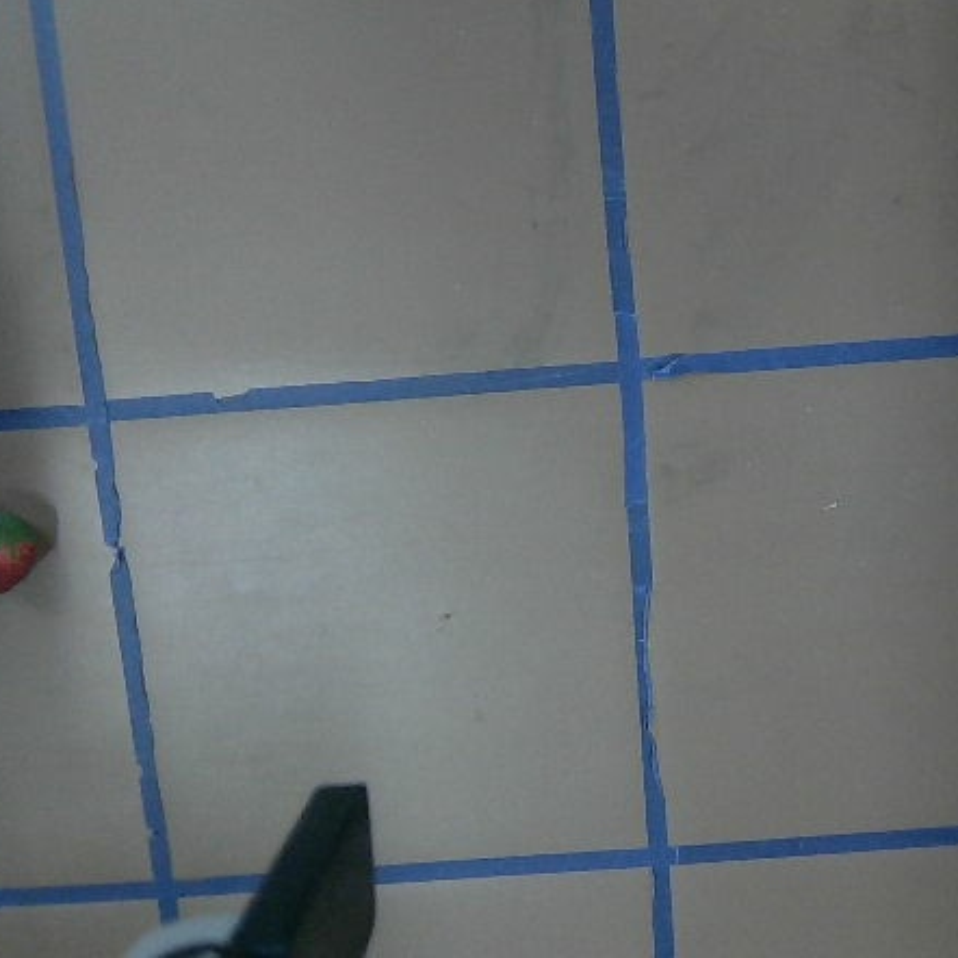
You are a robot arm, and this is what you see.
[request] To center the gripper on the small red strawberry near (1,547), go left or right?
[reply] left
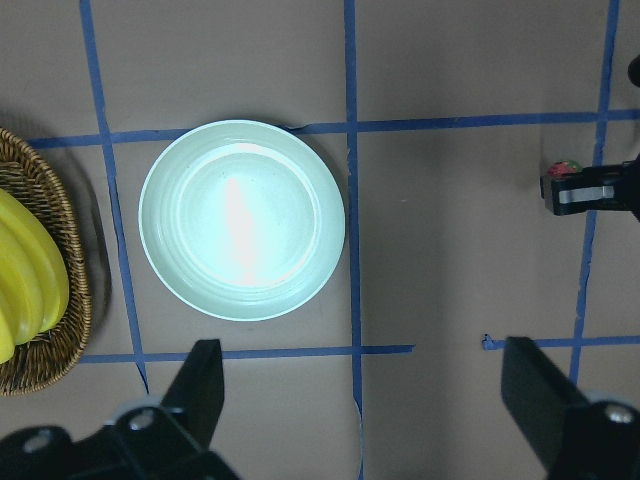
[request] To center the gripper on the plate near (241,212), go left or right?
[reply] left
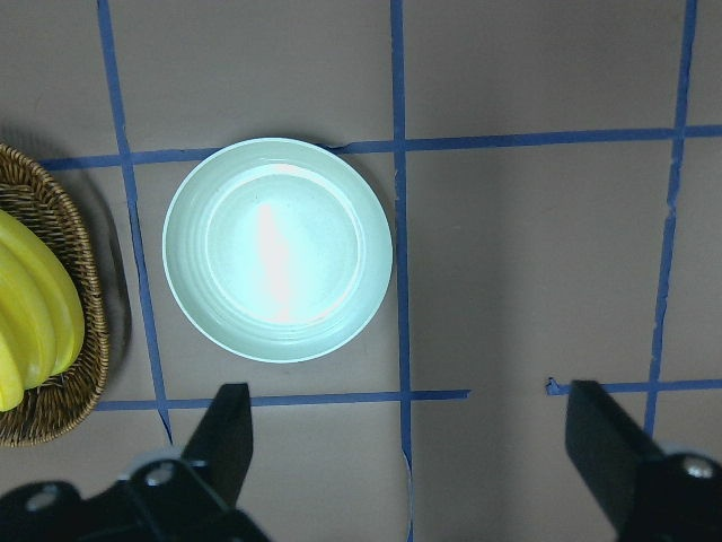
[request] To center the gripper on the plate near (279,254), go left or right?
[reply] left
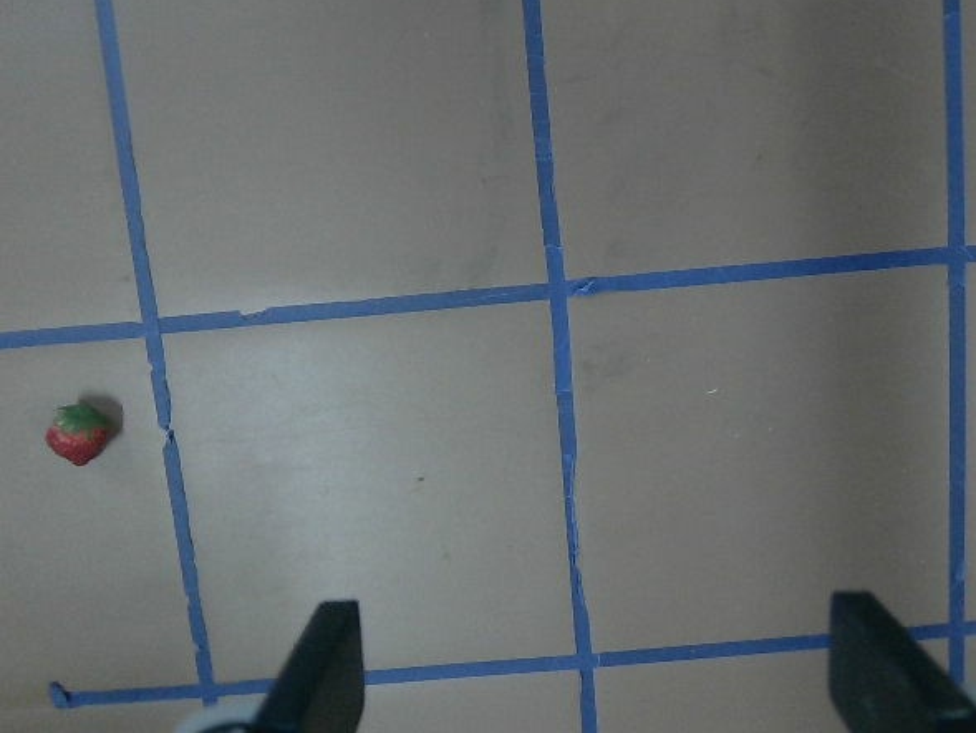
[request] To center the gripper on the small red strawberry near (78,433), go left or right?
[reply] left
